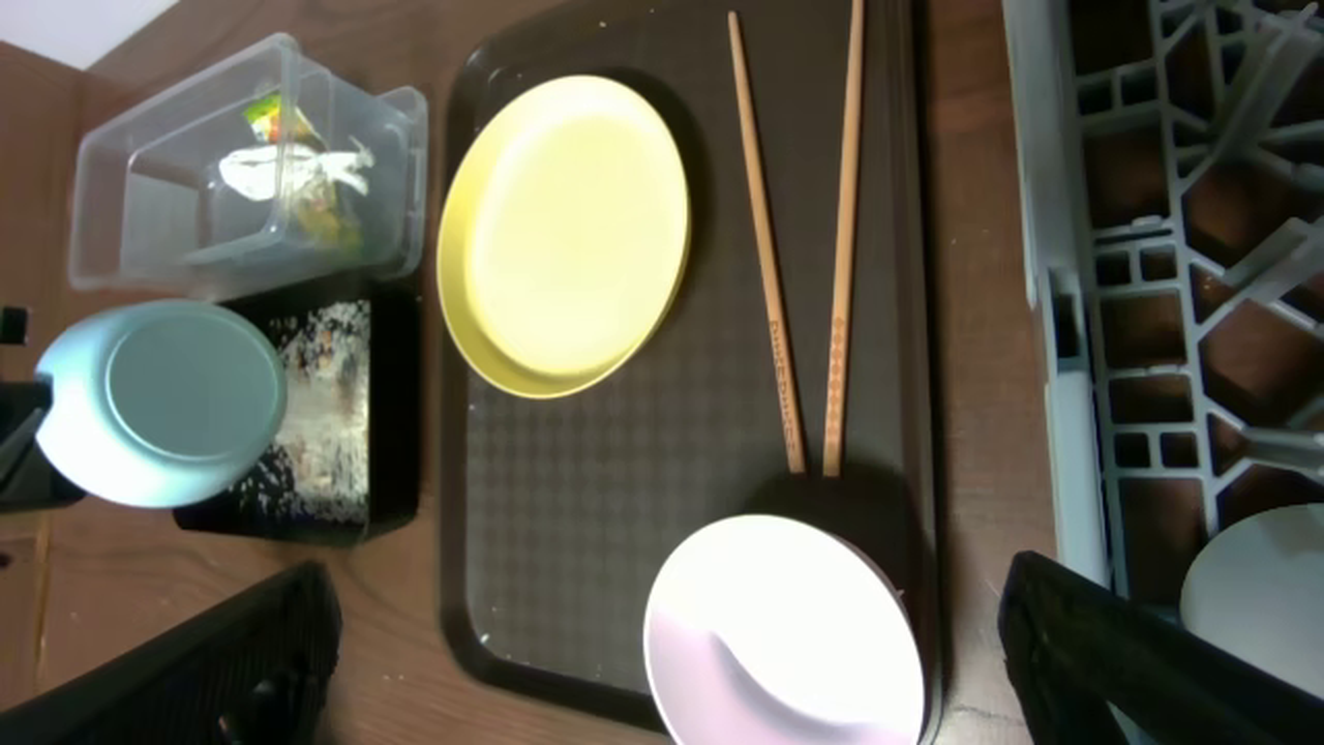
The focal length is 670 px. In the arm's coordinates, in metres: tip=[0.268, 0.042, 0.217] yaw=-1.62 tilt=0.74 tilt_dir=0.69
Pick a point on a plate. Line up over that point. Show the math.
Plate: at (563, 239)
Spot straight below the gripper: (935, 497)
Error right in the image ≈ -0.203 m
Error up in the image ≈ 0.140 m
Image right, in the arm's axes = (cos(yaw), sin(yaw)) = (cos(-1.62), sin(-1.62)) = (-0.049, -0.999)
Image up, in the arm's axes = (-sin(yaw), cos(yaw)) = (0.999, -0.049)
Move = error right × image right + error up × image up = -0.203 × (-0.049, -0.999) + 0.140 × (0.999, -0.049) = (0.150, 0.196) m
New position = tip + move = (0.268, 0.042) + (0.150, 0.196) = (0.418, 0.238) m
Distance to move = √(0.150² + 0.196²) = 0.247 m
Lined up before moving (within 0.02 m)? 0.247 ≥ 0.02, so no
